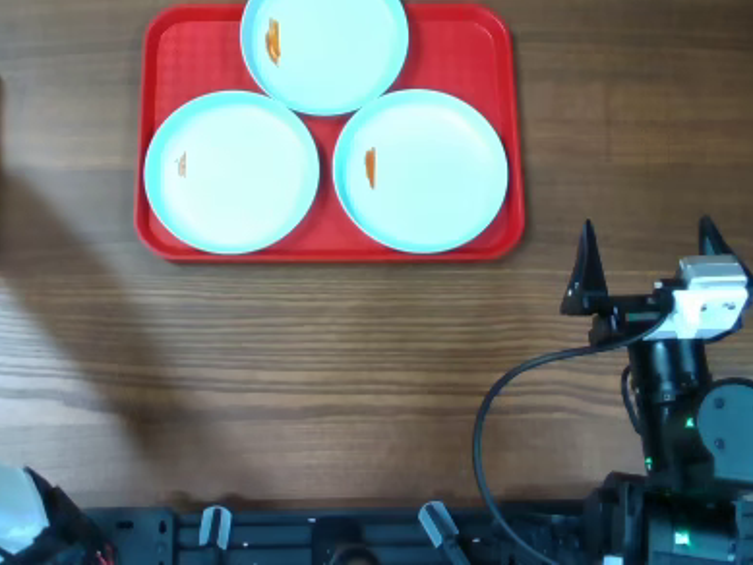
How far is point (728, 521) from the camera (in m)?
0.638
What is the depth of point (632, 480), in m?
0.661
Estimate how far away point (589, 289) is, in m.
0.692
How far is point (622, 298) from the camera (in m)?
0.689
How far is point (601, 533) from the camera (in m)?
0.714
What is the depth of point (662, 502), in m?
0.649
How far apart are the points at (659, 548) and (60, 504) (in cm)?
45.1
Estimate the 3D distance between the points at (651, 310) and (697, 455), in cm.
11.9
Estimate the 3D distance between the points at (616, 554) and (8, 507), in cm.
46.5
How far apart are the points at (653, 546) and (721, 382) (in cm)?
13.0
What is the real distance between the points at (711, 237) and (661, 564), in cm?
26.5
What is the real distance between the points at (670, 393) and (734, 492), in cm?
8.4
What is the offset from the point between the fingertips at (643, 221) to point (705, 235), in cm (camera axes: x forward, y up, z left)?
-0.9, -1.1, -4.8
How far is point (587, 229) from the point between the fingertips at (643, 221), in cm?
5.3
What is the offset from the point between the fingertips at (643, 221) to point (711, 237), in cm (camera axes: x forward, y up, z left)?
-2.0, -1.3, -4.8
